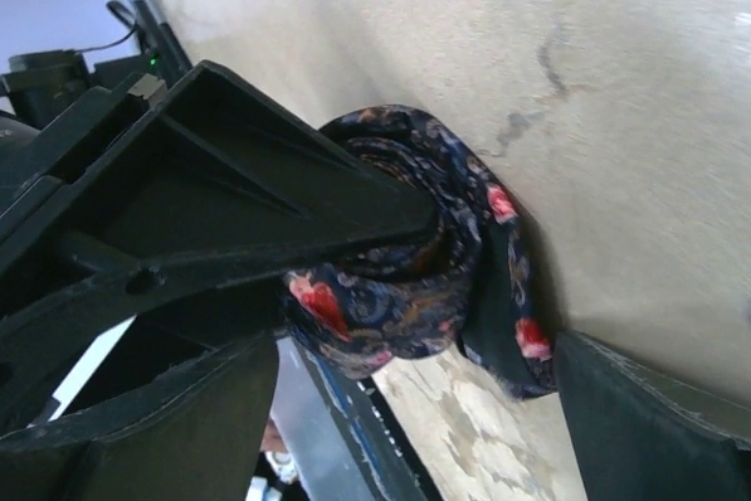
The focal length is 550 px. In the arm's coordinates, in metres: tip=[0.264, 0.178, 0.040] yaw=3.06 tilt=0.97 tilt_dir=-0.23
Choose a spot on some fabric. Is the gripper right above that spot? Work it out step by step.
Fabric: at (379, 305)
Spot straight below the gripper: (494, 295)
Gap right in the picture ≈ -0.010 m
Gap up in the picture ≈ 0.008 m
Picture right, in the arm's axes = (cos(yaw), sin(yaw)) = (cos(3.06), sin(3.06)) = (-0.997, 0.082)
Picture up, in the arm's axes = (-sin(yaw), cos(yaw)) = (-0.082, -0.997)
Move = gap right * picture right + gap up * picture up = -0.010 * (-0.997, 0.082) + 0.008 * (-0.082, -0.997) = (0.009, -0.009) m
Target = tip + move = (0.264, 0.178) + (0.009, -0.009) = (0.273, 0.169) m
Length of the move = sqrt(0.009^2 + (-0.009)^2) = 0.013 m
Lined up (within 0.02 m)? 0.013 < 0.02, so yes
